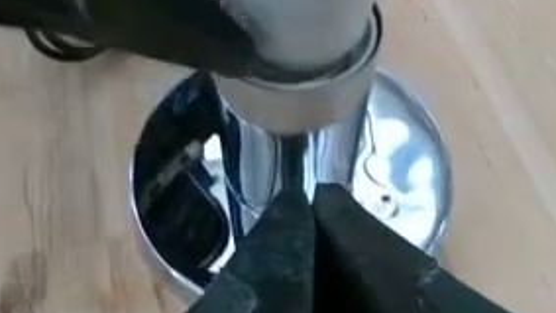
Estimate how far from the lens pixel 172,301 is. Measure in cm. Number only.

18.8

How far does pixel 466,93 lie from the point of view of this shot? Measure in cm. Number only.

22.9

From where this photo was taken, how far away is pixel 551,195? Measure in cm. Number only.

20.6

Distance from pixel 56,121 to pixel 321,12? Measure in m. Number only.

0.143

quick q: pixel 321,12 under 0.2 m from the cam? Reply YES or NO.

YES

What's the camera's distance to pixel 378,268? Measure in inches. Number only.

2.9

